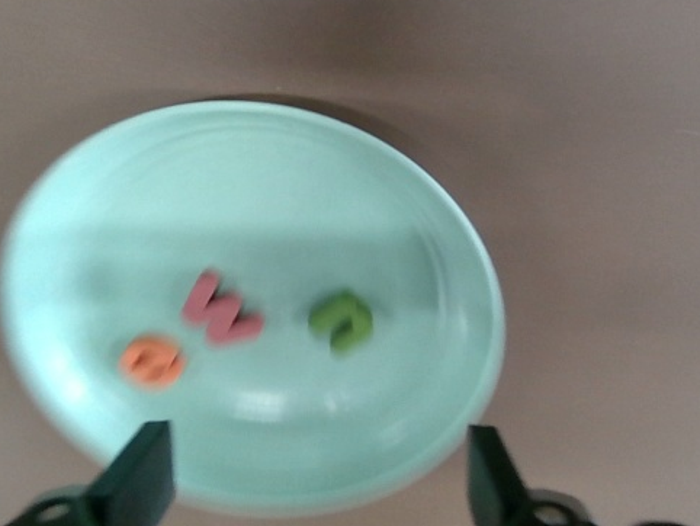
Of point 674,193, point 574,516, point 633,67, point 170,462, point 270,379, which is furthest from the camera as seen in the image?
point 270,379

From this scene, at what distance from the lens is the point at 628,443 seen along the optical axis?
0.920 ft

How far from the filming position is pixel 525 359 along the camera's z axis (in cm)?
25.8

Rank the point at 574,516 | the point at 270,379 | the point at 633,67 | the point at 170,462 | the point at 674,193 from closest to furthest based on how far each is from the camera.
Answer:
the point at 574,516
the point at 170,462
the point at 633,67
the point at 674,193
the point at 270,379

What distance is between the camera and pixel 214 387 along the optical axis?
0.877 ft

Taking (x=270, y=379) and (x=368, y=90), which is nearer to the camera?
(x=368, y=90)

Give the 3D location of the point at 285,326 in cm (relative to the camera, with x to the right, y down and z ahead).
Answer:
(-2.8, 2.8, 24.9)

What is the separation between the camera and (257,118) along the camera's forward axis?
0.633 feet

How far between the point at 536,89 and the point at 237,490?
226 millimetres

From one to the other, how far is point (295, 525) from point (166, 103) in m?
0.238

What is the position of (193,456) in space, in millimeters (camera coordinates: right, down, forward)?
(-75, 94, 277)

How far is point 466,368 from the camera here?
0.789 ft

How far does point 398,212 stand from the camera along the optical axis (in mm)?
217

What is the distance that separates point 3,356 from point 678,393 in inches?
12.62

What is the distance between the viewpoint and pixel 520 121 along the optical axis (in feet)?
0.669

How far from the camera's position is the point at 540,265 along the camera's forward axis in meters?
0.233

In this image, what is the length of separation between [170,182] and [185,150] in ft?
0.052

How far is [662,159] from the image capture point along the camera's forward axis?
0.209 metres

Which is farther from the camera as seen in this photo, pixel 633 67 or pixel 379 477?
pixel 379 477

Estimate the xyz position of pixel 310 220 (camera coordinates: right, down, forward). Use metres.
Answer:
(-0.016, -0.017, 0.223)

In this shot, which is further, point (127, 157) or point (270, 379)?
point (270, 379)

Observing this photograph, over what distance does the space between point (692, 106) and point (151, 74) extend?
0.647 feet

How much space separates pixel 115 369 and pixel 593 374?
220 millimetres
